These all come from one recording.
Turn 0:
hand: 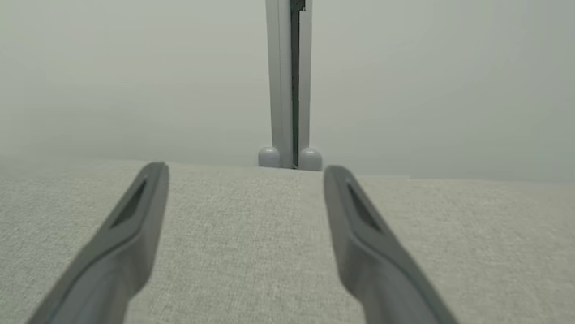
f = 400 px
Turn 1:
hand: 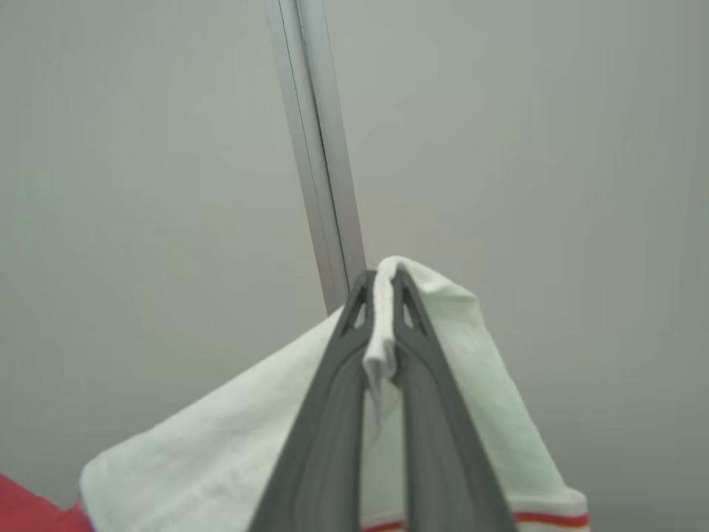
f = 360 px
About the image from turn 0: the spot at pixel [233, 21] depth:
0.596 metres
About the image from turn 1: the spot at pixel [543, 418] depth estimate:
0.488 metres
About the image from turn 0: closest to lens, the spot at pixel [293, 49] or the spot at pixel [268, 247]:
the spot at pixel [268, 247]
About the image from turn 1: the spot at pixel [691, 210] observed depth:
0.376 metres
